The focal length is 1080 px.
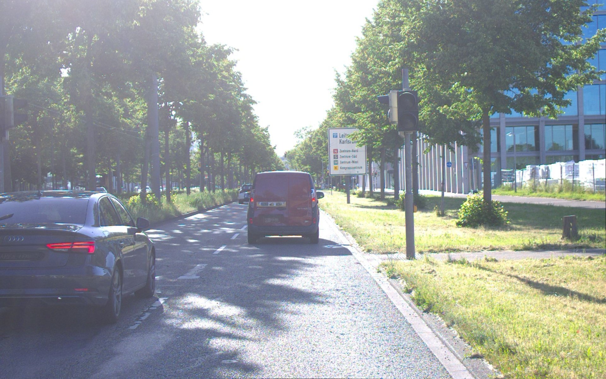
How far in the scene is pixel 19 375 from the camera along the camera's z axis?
8754 mm

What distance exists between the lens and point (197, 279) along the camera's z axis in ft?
57.4

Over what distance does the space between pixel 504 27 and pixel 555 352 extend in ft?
73.0

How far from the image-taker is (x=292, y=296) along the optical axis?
14.6 m

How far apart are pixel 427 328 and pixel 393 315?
109 centimetres

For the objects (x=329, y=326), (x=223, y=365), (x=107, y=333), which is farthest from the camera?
(x=329, y=326)

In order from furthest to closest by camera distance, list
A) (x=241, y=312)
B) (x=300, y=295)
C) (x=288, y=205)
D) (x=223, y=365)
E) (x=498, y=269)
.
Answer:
(x=288, y=205), (x=498, y=269), (x=300, y=295), (x=241, y=312), (x=223, y=365)

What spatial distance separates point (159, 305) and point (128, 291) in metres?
2.19

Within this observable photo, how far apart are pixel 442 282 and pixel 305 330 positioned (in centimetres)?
396

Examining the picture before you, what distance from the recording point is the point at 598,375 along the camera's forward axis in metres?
7.97

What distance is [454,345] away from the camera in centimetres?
994

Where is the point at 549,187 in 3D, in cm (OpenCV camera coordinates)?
(1658, 10, 7225)

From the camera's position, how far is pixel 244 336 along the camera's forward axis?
10921 millimetres

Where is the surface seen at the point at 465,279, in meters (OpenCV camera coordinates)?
(2.30, 1.30, 15.17)

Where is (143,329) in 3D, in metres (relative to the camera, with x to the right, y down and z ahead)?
(-1.67, 1.51, 11.43)

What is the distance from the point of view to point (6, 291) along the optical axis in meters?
9.79

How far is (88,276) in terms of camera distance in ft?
33.2

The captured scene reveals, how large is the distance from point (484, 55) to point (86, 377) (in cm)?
2297

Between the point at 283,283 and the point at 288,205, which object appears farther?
the point at 288,205

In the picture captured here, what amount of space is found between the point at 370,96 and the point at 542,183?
18.3 metres

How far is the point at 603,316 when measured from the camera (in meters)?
11.6

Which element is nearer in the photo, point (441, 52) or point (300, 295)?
point (300, 295)

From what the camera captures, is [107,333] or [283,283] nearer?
[107,333]
